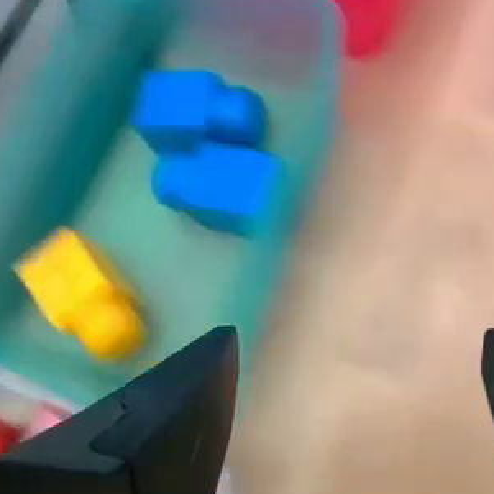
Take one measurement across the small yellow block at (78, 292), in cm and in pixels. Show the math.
True size ~ 6.4 cm
Opposite edges: (40, 244), (127, 352)
Size in pixels = sqrt((127 - 40)**2 + (352 - 244)**2) = 139 px
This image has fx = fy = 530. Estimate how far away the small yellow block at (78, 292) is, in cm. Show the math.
Depth = focal length * true size / size in pixels = 530 * 6.4 / 139 = 24.4 cm
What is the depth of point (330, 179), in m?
0.266
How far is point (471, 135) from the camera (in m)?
0.261
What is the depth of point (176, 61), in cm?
29.6
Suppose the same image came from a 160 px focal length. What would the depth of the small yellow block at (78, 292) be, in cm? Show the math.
Depth = focal length * true size / size in pixels = 160 * 6.4 / 139 = 7.4 cm
